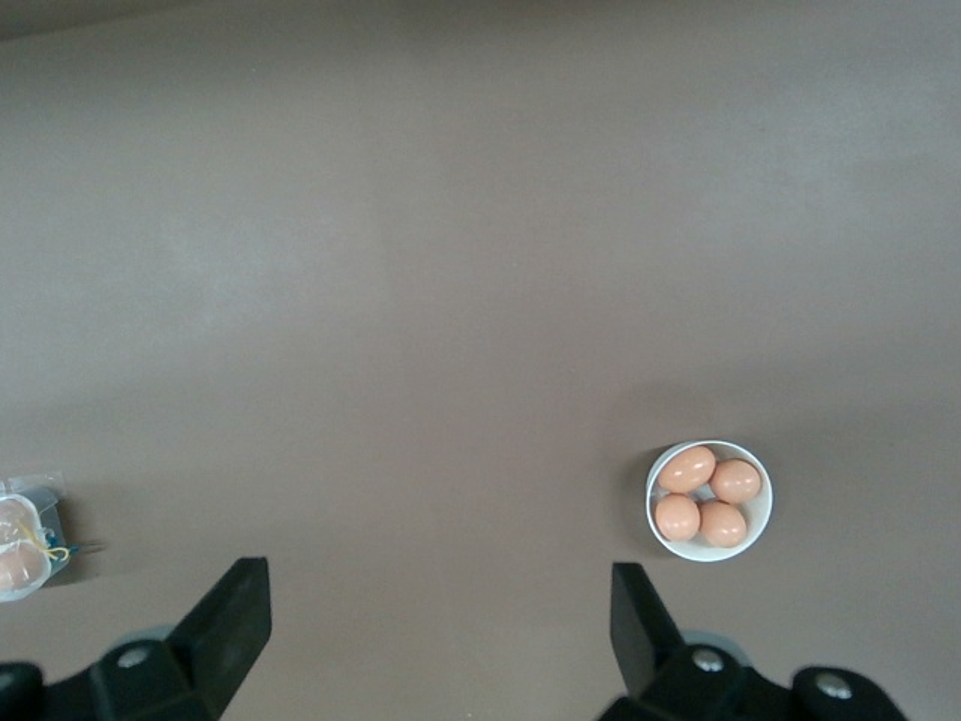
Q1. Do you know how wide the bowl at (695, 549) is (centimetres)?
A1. Approx. 11.6 centimetres

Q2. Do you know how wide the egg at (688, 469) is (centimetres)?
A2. Approx. 3.6 centimetres

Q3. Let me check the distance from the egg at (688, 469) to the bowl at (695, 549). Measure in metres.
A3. Approx. 0.078 metres

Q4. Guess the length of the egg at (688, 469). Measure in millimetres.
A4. Approx. 57 millimetres

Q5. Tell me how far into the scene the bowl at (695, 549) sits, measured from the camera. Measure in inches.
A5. Approx. 21.8 inches

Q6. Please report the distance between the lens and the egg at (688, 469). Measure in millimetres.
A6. Approx. 547 millimetres

